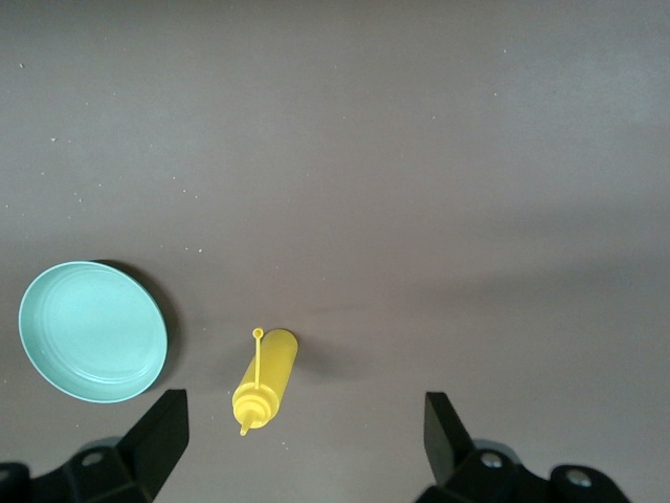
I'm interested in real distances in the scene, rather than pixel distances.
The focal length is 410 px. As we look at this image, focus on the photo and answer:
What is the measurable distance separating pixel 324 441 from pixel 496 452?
0.509 m

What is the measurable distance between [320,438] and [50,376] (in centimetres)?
37.8

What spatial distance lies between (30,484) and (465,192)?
0.460 m

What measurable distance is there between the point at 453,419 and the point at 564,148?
43.9 cm

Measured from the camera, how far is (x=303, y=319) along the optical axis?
0.527 metres

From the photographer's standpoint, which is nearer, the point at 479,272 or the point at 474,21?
the point at 474,21

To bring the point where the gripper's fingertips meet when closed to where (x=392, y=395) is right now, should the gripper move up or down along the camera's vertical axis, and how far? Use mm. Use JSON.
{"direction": "down", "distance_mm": 132}

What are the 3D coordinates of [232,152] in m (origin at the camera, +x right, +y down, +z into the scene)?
(-0.126, -0.121, 0.486)

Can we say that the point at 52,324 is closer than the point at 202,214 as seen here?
No

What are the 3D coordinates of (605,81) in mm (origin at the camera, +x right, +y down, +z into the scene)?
(297, -190, 444)

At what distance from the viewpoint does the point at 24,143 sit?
500mm

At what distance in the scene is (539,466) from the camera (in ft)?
1.815

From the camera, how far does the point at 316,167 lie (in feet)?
1.587

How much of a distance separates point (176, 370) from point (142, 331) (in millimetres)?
71

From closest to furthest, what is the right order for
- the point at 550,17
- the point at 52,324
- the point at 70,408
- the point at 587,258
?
the point at 550,17 < the point at 587,258 < the point at 52,324 < the point at 70,408

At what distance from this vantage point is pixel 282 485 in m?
0.587

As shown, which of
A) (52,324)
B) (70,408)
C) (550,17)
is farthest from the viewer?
(70,408)

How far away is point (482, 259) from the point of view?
496mm

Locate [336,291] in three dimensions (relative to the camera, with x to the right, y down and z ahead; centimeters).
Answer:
(-0.1, 4.9, 51.6)

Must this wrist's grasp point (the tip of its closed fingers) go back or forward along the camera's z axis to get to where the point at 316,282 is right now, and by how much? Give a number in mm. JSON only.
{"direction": "forward", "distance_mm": 351}

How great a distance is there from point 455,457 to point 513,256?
42.4cm

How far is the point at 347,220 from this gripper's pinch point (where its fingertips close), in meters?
0.347

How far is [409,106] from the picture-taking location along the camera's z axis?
0.462m

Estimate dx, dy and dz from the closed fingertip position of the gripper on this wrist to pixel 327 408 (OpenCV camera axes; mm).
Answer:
(-3, 153, 390)

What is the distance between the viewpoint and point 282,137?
1.571 feet

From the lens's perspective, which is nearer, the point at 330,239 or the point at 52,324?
the point at 330,239

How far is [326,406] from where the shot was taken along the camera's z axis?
55.3 cm
